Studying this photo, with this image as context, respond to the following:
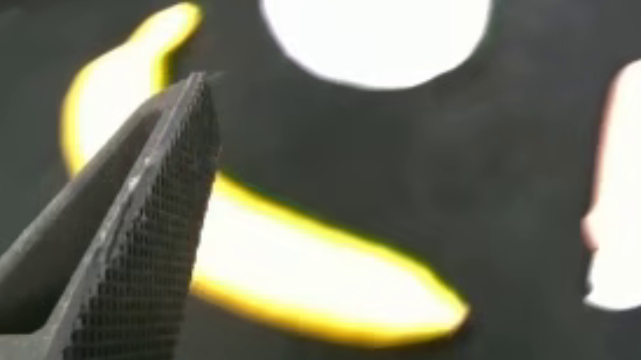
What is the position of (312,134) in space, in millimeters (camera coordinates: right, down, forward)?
(-2, -20, 337)

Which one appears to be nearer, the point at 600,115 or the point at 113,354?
the point at 113,354

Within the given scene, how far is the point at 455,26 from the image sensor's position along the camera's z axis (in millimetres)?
341

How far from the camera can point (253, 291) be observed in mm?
284

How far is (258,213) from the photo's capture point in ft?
0.973

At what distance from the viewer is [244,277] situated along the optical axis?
285mm

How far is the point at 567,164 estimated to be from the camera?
1.103 ft

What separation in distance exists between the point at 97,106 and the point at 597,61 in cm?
23.0

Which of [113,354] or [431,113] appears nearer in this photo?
[113,354]

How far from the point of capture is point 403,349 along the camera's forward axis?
0.994 feet

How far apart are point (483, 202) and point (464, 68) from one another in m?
0.067

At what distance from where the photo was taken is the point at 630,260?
0.295 m

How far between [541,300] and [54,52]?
0.235 meters

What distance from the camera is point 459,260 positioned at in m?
0.318

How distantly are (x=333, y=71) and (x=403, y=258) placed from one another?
9.2cm

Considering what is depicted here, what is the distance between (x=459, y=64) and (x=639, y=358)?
0.153 m

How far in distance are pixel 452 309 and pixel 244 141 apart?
4.50 inches

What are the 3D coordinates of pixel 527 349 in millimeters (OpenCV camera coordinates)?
(85, 69, 305)

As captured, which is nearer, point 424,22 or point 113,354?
point 113,354

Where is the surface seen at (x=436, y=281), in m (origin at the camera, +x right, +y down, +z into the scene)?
(0.049, 0.042, 0.314)

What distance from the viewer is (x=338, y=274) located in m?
0.290
